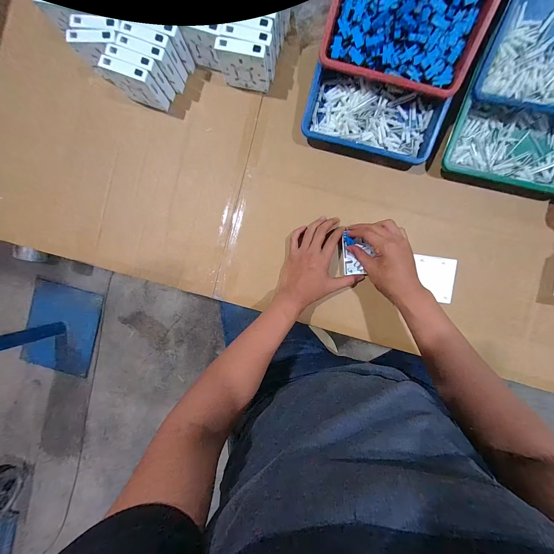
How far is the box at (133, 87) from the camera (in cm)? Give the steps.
Edge pixels: (100, 55), (169, 109)
Actual size ≈ 16.3 cm
Size in pixels = √((169 - 100)² + (109 - 55)²) = 88 px
Focal length ≈ 250 px
Distance = focal length × actual size / size in pixels = 250 × 16.3 / 88 = 46.3 cm
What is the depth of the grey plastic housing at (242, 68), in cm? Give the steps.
Edge pixels: (217, 63), (270, 63)
Actual size ≈ 9.5 cm
Size in pixels = 270 - 217 = 53 px
Distance = focal length × actual size / size in pixels = 250 × 9.5 / 53 = 44.8 cm
